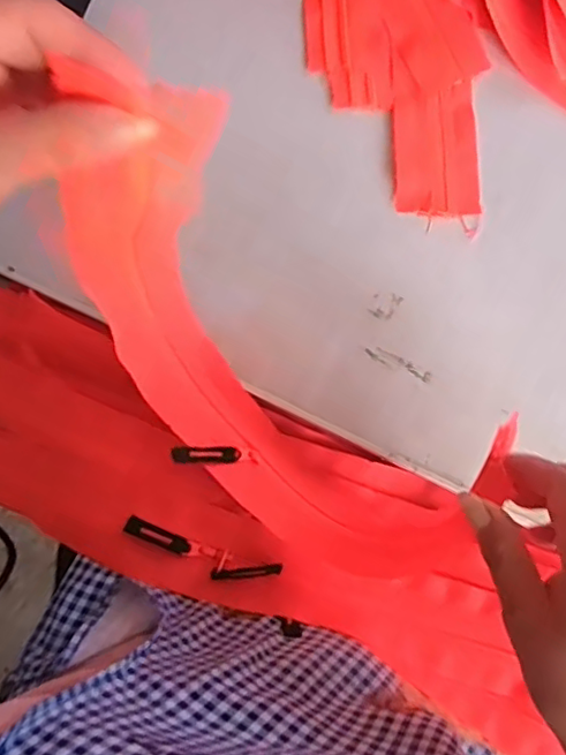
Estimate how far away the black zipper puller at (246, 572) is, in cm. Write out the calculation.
Edges: (210, 575), (282, 570)
Real size ≈ 4.9 cm
Size in pixels = √((282 − 210)² + (575 − 570)²) = 72 px
Focal length ≈ 660 px
Depth = focal length × real size ÷ size in pixels = 660 × 4.9 ÷ 72 = 44.9 cm
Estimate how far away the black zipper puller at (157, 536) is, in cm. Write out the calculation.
Edges: (125, 522), (190, 551)
Real size ≈ 4.8 cm
Size in pixels = √((190 − 125)² + (551 − 522)²) = 71 px
Depth = focal length × real size ÷ size in pixels = 660 × 4.8 ÷ 71 = 44.6 cm
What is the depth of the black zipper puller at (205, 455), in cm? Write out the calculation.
Edges: (170, 455), (241, 456)
Real size ≈ 4.7 cm
Size in pixels = √((241 − 170)² + (456 − 455)²) = 71 px
Depth = focal length × real size ÷ size in pixels = 660 × 4.7 ÷ 71 = 43.7 cm
